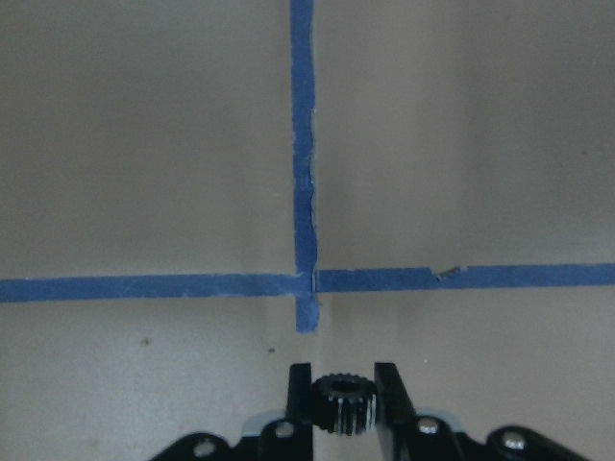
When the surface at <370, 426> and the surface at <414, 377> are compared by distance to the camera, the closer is the surface at <370, 426>.
